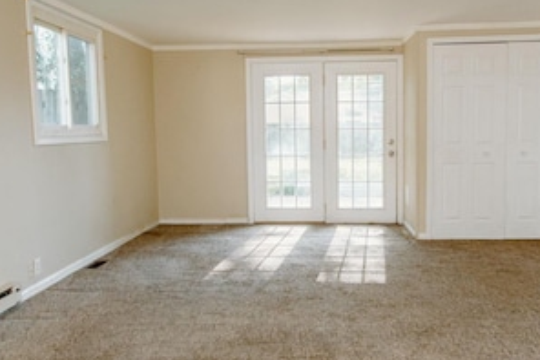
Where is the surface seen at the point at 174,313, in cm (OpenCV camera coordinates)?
(-61, 87, 312)

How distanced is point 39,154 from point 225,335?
2016mm

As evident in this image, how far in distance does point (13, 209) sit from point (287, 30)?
300 centimetres

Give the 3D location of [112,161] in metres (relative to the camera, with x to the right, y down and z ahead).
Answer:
(-1.56, -0.20, 4.75)

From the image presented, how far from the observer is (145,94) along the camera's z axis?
18.2 feet

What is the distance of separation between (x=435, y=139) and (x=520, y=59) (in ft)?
3.88

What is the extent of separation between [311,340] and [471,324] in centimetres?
100

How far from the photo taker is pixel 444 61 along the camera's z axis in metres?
4.59

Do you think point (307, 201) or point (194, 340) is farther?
point (307, 201)

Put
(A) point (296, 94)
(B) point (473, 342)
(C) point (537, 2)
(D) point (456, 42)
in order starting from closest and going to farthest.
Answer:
(B) point (473, 342), (C) point (537, 2), (D) point (456, 42), (A) point (296, 94)

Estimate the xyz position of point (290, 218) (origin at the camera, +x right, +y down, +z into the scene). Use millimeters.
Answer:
(294, 475, 5872)

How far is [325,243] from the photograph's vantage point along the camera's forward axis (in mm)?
4769

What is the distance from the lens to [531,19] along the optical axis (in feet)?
14.1

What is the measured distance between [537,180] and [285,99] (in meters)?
2.98

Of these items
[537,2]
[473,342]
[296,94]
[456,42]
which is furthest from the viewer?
[296,94]

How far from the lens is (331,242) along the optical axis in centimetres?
483

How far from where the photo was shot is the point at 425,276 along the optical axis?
11.8 feet

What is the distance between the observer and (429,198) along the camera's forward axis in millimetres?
4731

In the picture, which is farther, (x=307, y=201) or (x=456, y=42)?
(x=307, y=201)

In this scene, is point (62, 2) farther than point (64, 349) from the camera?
Yes

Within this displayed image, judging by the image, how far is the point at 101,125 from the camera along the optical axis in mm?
4562

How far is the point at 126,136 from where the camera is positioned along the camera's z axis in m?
5.07

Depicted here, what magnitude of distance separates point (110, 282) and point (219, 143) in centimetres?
251
